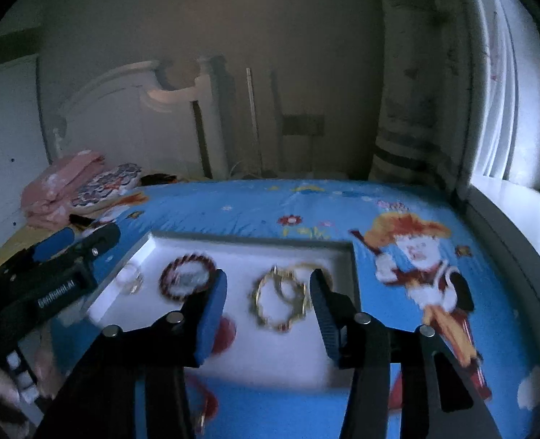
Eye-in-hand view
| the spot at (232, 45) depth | 28.2 inches |
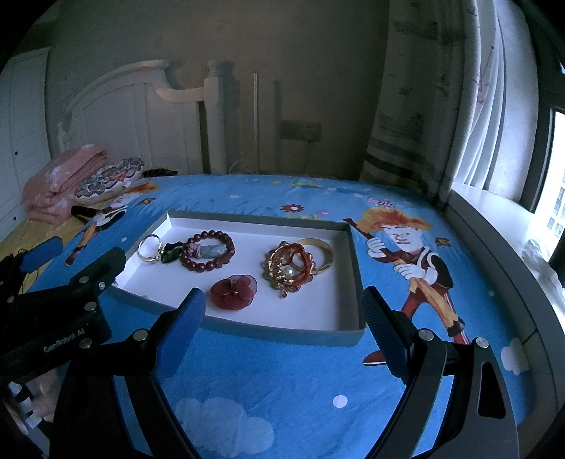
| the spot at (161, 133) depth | 35.7 inches |
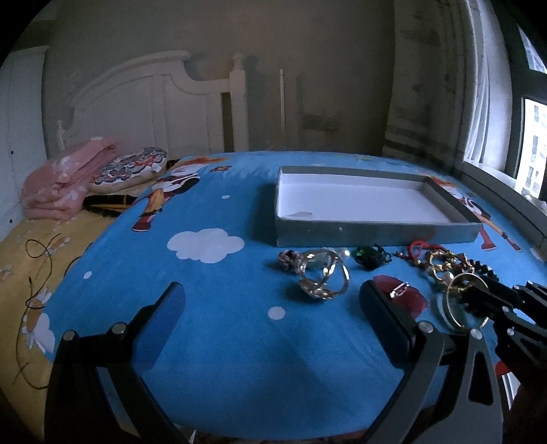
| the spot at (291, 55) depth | 30.0 inches |
